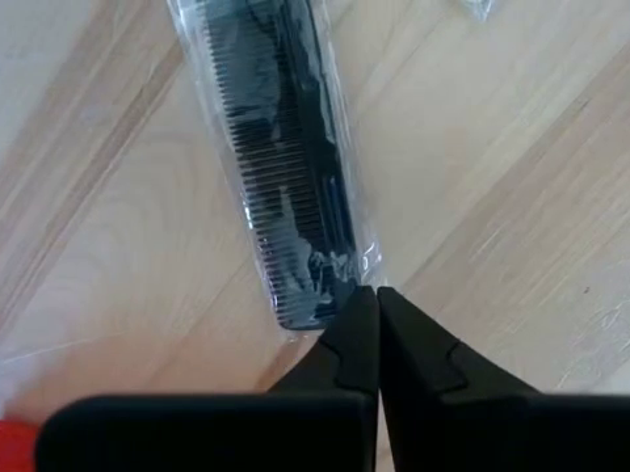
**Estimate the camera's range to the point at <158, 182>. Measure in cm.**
The camera is 12.7 centimeters from the point at <158, 182>.

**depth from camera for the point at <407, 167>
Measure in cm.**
Maybe 12.9 centimeters.

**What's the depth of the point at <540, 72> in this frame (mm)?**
Estimated at 120 millimeters.

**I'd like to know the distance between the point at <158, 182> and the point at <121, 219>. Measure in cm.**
About 1.6 centimeters.

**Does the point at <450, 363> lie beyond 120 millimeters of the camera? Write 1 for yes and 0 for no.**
0

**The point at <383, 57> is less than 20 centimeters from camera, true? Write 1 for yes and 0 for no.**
1

